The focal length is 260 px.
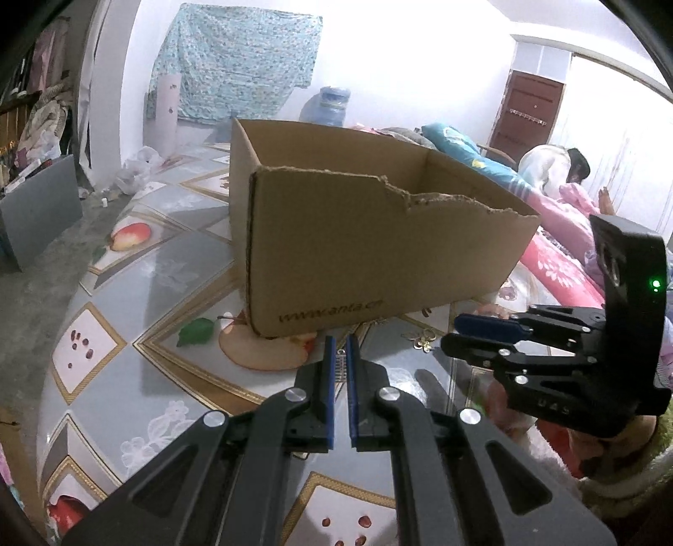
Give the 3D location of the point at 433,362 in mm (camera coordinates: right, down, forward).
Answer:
(74, 60, 183)

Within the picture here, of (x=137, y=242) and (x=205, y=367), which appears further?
(x=137, y=242)

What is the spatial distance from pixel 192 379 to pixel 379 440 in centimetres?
11.9

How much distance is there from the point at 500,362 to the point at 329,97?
2.109 m

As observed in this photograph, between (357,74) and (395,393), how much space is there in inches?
91.42

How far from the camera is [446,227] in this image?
155mm

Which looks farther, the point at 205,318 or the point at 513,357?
the point at 205,318

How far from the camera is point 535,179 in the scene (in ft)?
3.427

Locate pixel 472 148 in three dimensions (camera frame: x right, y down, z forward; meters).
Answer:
(0.550, -0.546, 0.840)

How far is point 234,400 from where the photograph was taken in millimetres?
129

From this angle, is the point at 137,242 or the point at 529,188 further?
the point at 529,188

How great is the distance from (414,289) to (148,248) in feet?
0.809

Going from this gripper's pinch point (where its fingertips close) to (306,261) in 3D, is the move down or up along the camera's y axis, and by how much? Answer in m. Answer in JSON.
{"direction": "up", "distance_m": 0.046}

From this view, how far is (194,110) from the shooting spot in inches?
55.44

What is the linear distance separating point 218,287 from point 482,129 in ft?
10.580

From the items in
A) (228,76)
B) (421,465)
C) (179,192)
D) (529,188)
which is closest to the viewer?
(421,465)

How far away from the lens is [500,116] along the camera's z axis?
2.113 meters

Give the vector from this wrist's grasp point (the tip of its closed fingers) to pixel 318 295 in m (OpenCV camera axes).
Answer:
(-0.011, -0.028, 0.025)

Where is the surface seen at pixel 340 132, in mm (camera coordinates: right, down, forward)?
(4, -194, 293)

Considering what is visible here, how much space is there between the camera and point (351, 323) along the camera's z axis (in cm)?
19.1

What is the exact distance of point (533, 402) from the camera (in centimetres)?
9.2

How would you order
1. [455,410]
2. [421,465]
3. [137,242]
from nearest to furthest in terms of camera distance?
[421,465]
[455,410]
[137,242]

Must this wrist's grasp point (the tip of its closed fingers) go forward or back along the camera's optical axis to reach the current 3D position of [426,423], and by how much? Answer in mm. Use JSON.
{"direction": "back", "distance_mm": 68}

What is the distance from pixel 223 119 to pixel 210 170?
1.712 m

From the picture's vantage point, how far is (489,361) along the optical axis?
133 mm

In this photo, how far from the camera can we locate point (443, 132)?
31.48 inches

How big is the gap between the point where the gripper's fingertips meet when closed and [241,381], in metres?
0.062
